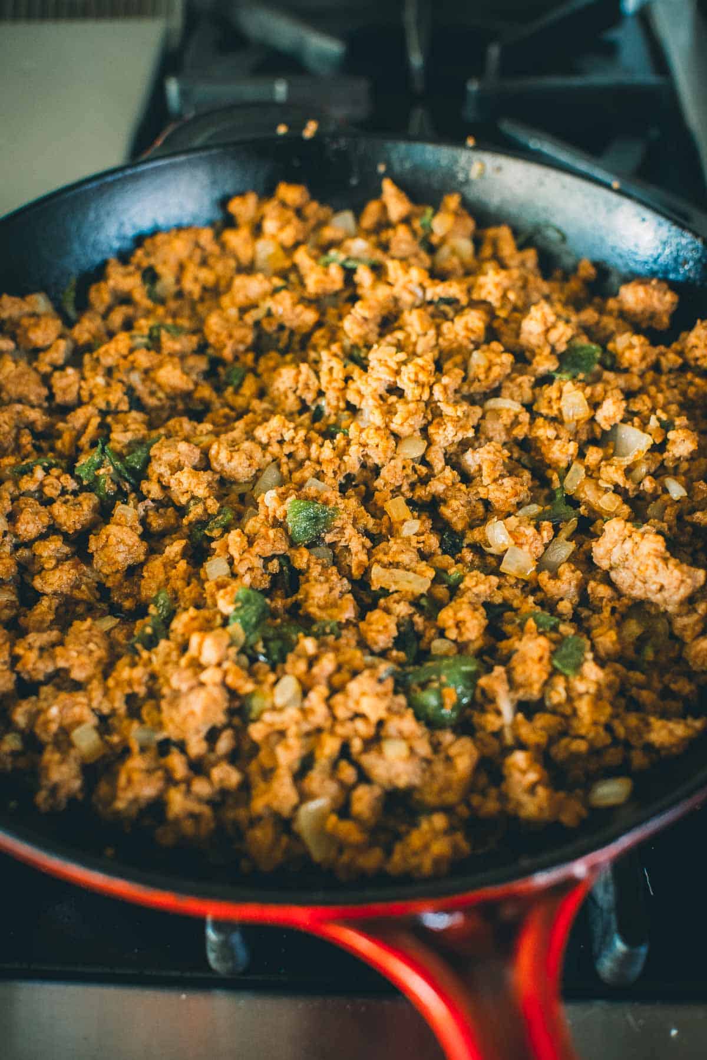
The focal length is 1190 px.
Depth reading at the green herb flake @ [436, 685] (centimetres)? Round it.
approximately 39 centimeters
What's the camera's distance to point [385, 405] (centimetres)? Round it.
approximately 46 centimeters
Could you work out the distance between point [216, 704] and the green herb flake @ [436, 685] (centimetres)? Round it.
approximately 7 centimeters
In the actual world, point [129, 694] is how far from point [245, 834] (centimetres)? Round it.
approximately 6 centimeters
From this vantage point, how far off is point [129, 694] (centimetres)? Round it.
approximately 40 centimeters
